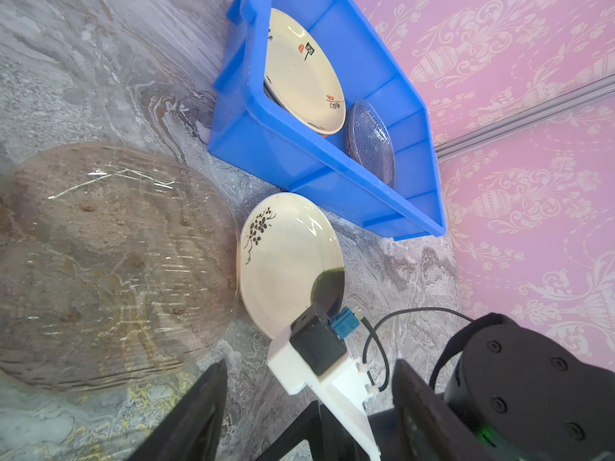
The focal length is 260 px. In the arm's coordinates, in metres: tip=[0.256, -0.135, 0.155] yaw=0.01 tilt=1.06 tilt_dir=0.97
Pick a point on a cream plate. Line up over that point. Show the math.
Cream plate: at (301, 79)
Going straight down, the gripper lands at: (165, 350)
Offset right in the picture ≈ 0.105 m
Offset up in the picture ≈ 0.296 m
Picture right, in the arm's axes = (cos(yaw), sin(yaw)) = (cos(0.01), sin(0.01)) = (1.000, 0.010)
Picture up, in the arm's axes = (-sin(yaw), cos(yaw)) = (-0.010, 1.000)
Move = offset right × picture right + offset up × picture up = 0.105 × (1.000, 0.010) + 0.296 × (-0.010, 1.000) = (0.102, 0.297) m
Target = tip + move = (0.256, -0.135) + (0.102, 0.297) = (0.358, 0.162) m
Distance to move = √(0.102² + 0.297²) = 0.314 m
Lined up before moving (within 0.02 m)? 0.314 ≥ 0.02, so no
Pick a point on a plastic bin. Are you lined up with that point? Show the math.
Plastic bin: at (260, 138)
Going straight down, the gripper lands at: (165, 350)
Offset right in the picture ≈ 0.028 m
Offset up in the picture ≈ 0.153 m
Picture right, in the arm's axes = (cos(yaw), sin(yaw)) = (cos(0.01), sin(0.01)) = (1.000, 0.010)
Picture up, in the arm's axes = (-sin(yaw), cos(yaw)) = (-0.010, 1.000)
Move = offset right × picture right + offset up × picture up = 0.028 × (1.000, 0.010) + 0.153 × (-0.010, 1.000) = (0.026, 0.153) m
Target = tip + move = (0.256, -0.135) + (0.026, 0.153) = (0.282, 0.018) m
Distance to move = √(0.026² + 0.153²) = 0.155 m
Lined up (within 0.02 m)? 0.155 ≥ 0.02, so no
